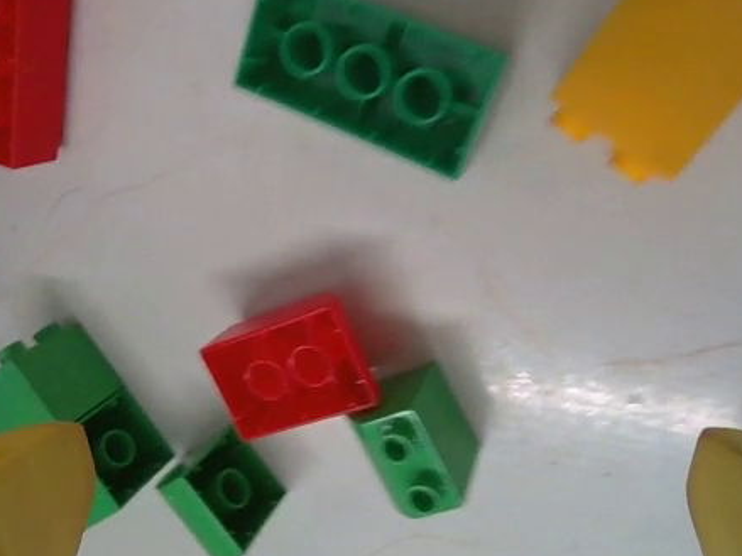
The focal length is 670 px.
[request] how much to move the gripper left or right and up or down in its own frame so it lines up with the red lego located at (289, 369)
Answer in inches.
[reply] 1.1 to the left, 2.0 down
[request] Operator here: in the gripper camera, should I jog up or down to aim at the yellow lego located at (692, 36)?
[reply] up
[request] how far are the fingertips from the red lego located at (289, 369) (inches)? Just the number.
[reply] 4.0
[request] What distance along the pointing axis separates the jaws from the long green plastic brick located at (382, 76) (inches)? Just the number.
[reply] 3.7
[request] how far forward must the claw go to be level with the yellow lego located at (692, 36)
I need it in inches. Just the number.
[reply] 2.6
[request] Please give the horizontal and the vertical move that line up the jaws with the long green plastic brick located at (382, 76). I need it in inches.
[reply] 0.1 to the left, 1.2 up
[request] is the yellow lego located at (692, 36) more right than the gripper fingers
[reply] yes
